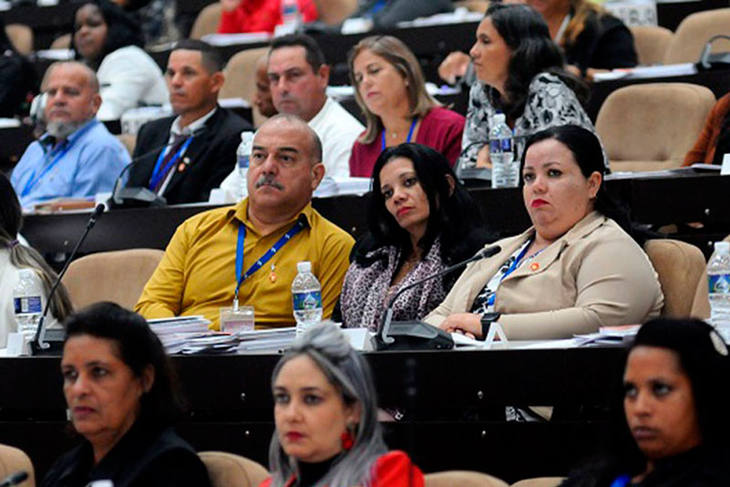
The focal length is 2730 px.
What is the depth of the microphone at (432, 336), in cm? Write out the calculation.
Edge pixels: (375, 348), (500, 247)
Physical span across the line of sight: about 40.8 cm
Apparent span = sqrt((500 - 375)^2 + (348 - 247)^2) = 161 px
Distance from the camera = focal length * physical span / apparent span = 2730 * 40.8 / 161 = 691.8 cm
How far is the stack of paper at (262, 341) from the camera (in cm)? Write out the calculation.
Edge pixels: (238, 343), (295, 338)
Physical span across the line of sight: about 15.4 cm
Apparent span = sqrt((295 - 238)^2 + (343 - 338)^2) = 57 px
Distance from the camera = focal length * physical span / apparent span = 2730 * 15.4 / 57 = 737.6 cm
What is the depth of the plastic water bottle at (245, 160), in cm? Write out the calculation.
Edge pixels: (248, 131), (240, 197)
Physical span across the line of sight: about 26.3 cm
Apparent span = sqrt((248 - 240)^2 + (197 - 131)^2) = 66 px
Distance from the camera = focal length * physical span / apparent span = 2730 * 26.3 / 66 = 1087.9 cm
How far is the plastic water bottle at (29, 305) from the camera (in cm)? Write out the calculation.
Edge pixels: (28, 268), (28, 341)
Physical span across the line of sight: about 22.9 cm
Apparent span = 341 - 268 = 73 px
Distance from the camera = focal length * physical span / apparent span = 2730 * 22.9 / 73 = 856.4 cm
